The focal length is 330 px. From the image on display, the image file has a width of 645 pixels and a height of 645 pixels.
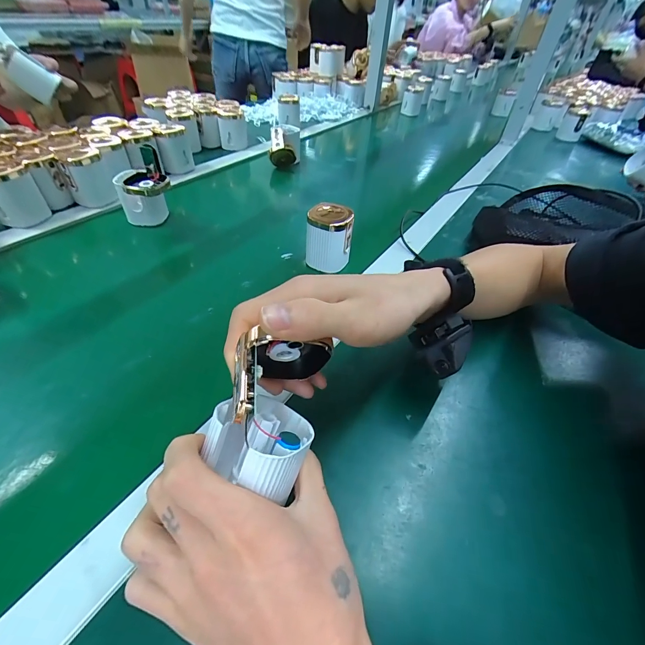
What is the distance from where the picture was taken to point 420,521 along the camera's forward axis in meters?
0.24

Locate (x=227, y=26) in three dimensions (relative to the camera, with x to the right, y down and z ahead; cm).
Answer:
(-34.6, -108.1, 121.0)

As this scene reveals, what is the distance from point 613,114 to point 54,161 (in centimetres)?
140.7

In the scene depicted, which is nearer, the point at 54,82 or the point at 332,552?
the point at 332,552

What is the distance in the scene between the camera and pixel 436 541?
0.747 ft

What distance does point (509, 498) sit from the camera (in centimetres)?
25.3

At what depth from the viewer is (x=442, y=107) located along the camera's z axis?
1294 mm

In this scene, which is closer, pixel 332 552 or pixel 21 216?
pixel 332 552

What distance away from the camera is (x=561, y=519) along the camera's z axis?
0.803 ft

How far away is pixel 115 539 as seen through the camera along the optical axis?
21.9cm

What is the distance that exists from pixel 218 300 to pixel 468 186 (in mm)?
553

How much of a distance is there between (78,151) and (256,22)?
1107 mm

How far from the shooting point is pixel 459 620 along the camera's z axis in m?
0.20

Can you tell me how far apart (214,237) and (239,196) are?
0.42m

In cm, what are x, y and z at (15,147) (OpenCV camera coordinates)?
(-46.1, -26.2, 49.8)

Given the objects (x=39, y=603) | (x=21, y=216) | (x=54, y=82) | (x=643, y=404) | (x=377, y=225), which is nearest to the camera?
(x=39, y=603)

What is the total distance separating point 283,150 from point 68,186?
363mm

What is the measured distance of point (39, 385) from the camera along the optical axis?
301 millimetres

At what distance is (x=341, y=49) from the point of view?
1028 mm

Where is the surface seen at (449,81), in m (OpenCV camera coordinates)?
(0.489, -0.931, 1.279)

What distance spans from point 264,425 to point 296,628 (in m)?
0.09

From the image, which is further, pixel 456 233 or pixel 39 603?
pixel 456 233

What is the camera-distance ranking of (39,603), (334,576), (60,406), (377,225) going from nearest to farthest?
(334,576) → (39,603) → (60,406) → (377,225)
